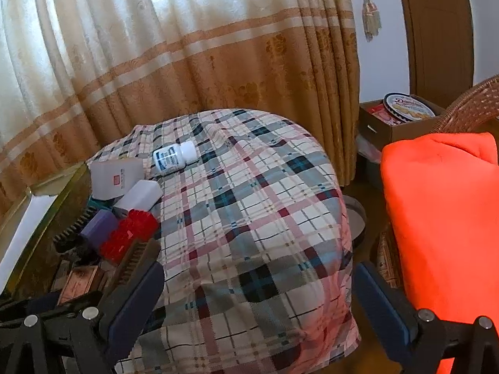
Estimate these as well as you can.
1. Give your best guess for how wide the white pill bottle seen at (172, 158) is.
3.4 centimeters
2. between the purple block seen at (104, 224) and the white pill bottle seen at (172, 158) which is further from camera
the white pill bottle
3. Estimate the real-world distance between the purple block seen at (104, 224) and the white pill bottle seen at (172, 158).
12.5 centimeters
